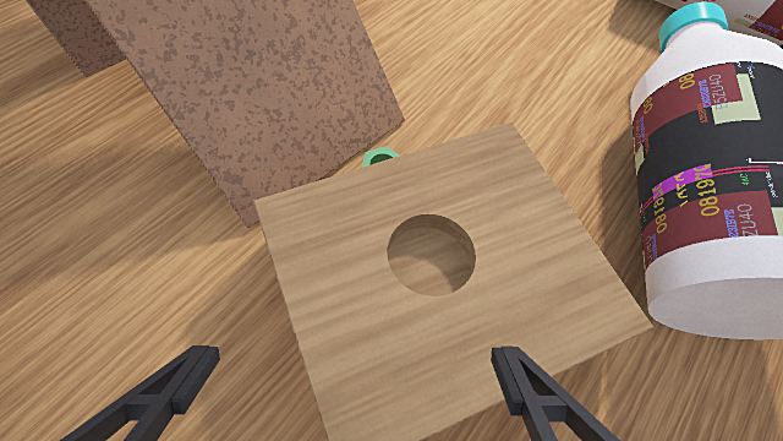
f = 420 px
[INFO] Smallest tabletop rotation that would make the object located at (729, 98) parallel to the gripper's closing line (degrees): 78
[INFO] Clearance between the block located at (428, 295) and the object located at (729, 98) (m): 0.013
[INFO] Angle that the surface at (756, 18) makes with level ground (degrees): 75
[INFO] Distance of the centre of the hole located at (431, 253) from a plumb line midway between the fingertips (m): 0.049
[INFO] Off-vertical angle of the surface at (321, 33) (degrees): 42
